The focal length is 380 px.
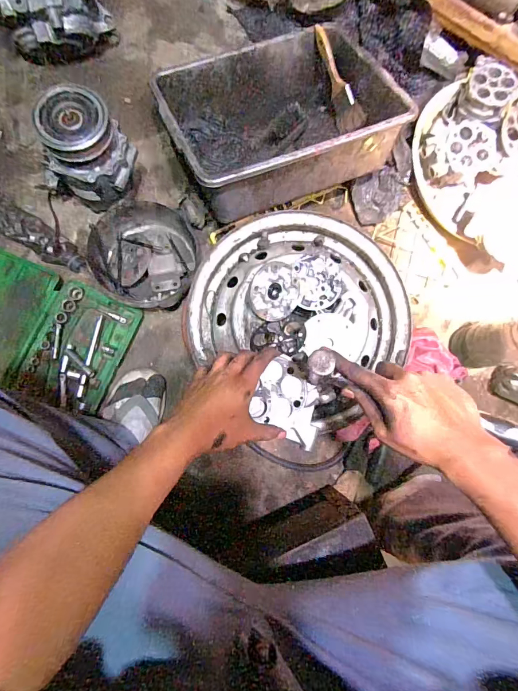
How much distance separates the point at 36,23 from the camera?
0.682 m

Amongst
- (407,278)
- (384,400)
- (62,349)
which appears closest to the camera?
(384,400)

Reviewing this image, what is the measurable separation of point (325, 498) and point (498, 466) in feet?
1.158

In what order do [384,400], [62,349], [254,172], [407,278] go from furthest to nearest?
[407,278] > [62,349] > [254,172] > [384,400]

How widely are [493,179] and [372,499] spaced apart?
641 mm

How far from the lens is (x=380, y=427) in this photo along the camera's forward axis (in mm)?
385

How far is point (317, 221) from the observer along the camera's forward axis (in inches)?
24.96

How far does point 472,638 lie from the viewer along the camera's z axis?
0.332 metres

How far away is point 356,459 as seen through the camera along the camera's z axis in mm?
708

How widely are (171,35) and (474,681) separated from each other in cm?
113.2

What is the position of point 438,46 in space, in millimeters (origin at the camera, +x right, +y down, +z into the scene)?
(368, -613, 778)

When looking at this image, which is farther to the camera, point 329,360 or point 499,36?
point 499,36

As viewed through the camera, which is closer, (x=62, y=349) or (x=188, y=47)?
(x=62, y=349)

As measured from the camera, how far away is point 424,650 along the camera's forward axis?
0.342 metres

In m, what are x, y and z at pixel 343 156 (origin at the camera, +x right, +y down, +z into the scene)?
(0.147, -0.328, 0.660)

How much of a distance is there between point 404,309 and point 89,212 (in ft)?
2.036

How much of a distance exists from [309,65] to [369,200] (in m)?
0.288

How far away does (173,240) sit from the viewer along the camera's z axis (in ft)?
2.439

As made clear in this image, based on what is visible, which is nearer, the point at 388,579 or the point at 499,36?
the point at 388,579

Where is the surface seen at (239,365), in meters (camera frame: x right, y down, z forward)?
(-0.023, 0.024, 0.460)

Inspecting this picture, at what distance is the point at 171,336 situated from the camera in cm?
72.3

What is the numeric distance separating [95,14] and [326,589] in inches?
39.83

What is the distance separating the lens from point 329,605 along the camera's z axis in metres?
0.387
